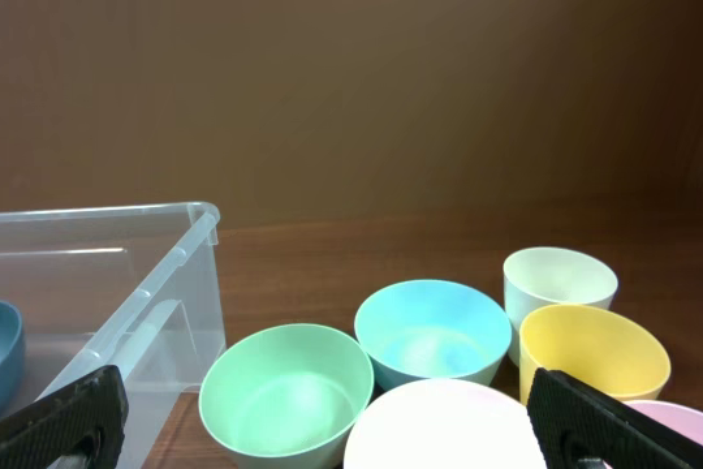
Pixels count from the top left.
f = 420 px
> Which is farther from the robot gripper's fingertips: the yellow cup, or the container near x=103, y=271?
the container
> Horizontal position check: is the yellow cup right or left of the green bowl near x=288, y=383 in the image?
right
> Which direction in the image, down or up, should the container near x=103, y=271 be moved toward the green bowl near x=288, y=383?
down
